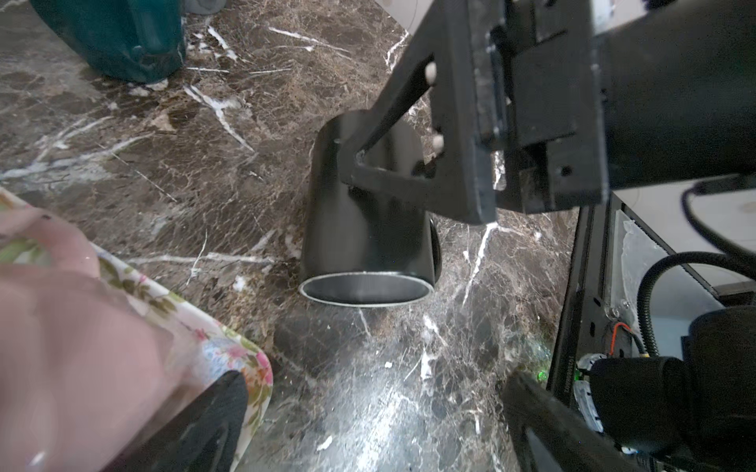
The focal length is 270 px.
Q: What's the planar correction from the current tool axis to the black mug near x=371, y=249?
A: Left by 2 millimeters; up by 23 millimeters.
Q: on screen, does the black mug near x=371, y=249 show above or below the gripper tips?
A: Above.
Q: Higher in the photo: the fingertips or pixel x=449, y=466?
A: The fingertips.
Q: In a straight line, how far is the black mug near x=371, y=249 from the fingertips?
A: 56 millimeters.
